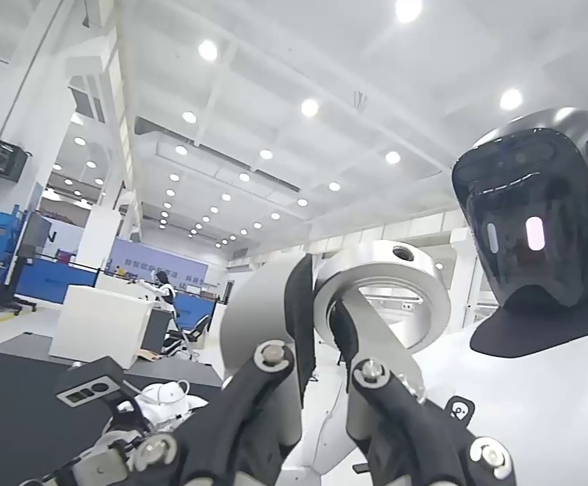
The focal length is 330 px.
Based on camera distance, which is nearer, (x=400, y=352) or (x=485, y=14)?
(x=400, y=352)

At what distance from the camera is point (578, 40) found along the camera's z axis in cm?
375.6

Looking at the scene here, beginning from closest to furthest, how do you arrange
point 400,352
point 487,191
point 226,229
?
point 400,352
point 487,191
point 226,229

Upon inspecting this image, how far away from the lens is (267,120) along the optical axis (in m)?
6.609

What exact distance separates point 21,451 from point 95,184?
828.0 cm

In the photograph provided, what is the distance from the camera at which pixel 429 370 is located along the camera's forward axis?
0.373 m

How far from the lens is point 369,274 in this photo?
0.353 feet

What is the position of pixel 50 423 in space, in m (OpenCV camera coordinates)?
(-0.768, 0.561, 1.000)

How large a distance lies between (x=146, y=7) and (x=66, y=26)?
115.1 cm

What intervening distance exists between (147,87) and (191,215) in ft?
9.209

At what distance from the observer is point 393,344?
0.304 ft

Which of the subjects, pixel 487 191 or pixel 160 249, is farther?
pixel 160 249

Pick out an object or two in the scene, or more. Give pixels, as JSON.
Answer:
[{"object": "large silver metal ring", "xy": [424, 277]}]

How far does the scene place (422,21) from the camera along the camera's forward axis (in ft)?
13.928

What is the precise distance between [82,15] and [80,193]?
4046 mm

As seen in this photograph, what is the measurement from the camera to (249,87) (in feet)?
19.691

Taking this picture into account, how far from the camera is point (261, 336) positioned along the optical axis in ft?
0.296

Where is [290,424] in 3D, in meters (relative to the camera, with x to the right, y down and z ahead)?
(-0.001, 0.049, 0.085)
